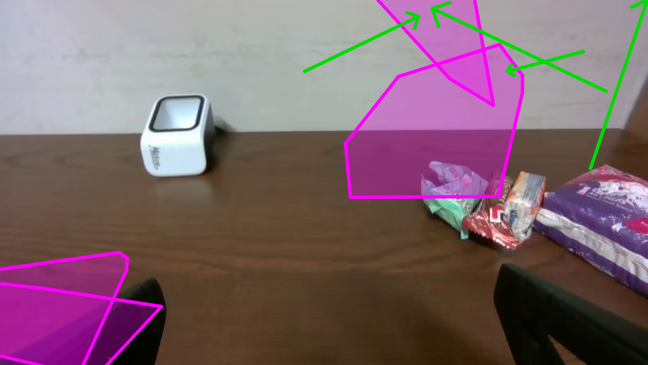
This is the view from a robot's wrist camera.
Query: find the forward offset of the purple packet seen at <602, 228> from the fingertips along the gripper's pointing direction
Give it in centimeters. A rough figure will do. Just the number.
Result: 18
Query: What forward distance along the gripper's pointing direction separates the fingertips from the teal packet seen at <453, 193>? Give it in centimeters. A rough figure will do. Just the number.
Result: 25
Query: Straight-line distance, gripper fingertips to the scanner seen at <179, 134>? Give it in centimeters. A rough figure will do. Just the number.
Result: 42
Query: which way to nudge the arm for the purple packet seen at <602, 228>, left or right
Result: right
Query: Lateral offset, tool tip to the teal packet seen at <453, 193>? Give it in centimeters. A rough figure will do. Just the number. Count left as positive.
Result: -14
